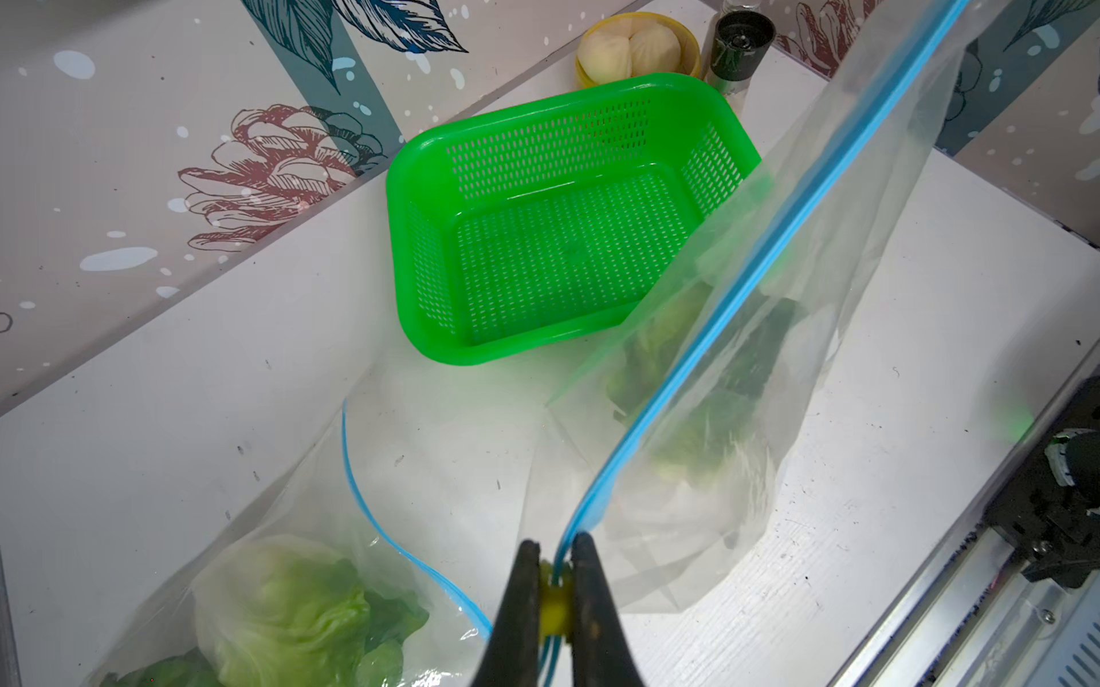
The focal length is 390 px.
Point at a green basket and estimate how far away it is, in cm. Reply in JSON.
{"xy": [566, 237], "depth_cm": 47.9}
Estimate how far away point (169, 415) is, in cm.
43.1
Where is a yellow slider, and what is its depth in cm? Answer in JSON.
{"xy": [554, 601], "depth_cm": 8.0}
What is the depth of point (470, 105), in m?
0.615
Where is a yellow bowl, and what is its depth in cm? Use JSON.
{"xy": [632, 49], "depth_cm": 51.1}
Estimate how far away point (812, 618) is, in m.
0.330
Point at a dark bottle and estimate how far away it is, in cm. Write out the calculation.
Pixel: (742, 43)
Opposite edges: (709, 45), (757, 67)
Apparent size = sqrt((757 - 709)^2 + (67 - 45)^2) = 53 px
Physical size: about 5.7 cm
Distance = focal length * physical size / apparent size = 390 * 5.7 / 53 = 41.9 cm
